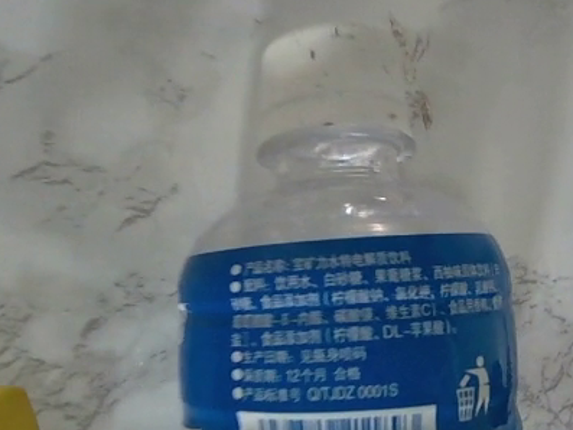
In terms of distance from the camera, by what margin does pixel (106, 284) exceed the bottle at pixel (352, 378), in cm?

4.6 cm.

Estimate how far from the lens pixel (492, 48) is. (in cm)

18.3 cm.

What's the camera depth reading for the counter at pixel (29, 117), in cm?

12.7 cm.

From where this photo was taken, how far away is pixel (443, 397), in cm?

8.1 cm.

